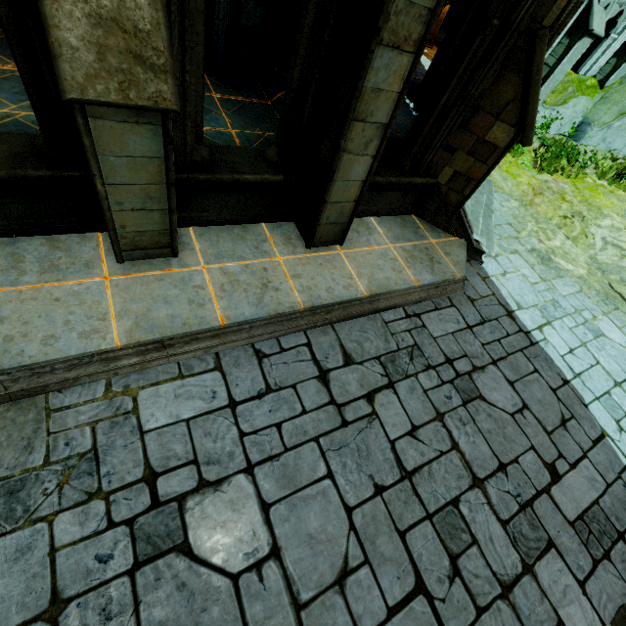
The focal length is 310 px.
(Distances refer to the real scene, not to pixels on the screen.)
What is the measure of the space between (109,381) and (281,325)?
2095mm

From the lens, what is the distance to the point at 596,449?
498cm

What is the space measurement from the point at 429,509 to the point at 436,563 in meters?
0.51

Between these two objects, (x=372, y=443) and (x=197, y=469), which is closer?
(x=197, y=469)

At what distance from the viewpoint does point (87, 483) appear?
2877 mm

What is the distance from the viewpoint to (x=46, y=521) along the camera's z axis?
2.66 meters

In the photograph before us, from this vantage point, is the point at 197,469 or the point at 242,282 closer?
the point at 197,469

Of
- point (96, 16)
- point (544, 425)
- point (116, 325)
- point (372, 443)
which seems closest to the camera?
point (96, 16)

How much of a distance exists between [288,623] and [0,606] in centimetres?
223

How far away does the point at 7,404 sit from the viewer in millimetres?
3014

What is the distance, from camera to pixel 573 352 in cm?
620

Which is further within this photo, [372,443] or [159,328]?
[372,443]

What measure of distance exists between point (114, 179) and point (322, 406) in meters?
3.35

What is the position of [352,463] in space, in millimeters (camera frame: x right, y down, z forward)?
(469, 1776, 3703)

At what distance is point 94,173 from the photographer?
2.89 m

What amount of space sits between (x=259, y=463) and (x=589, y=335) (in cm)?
738

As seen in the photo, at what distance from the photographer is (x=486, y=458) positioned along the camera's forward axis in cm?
429

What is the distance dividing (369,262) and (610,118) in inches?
491

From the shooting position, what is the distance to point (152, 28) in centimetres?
230

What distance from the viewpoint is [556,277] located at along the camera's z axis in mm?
7609

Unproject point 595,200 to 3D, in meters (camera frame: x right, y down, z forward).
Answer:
(8.93, -3.58, 9.91)

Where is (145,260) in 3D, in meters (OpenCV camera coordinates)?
(-2.15, -0.67, 4.01)

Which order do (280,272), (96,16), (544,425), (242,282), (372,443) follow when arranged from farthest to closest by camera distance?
(544,425)
(280,272)
(242,282)
(372,443)
(96,16)
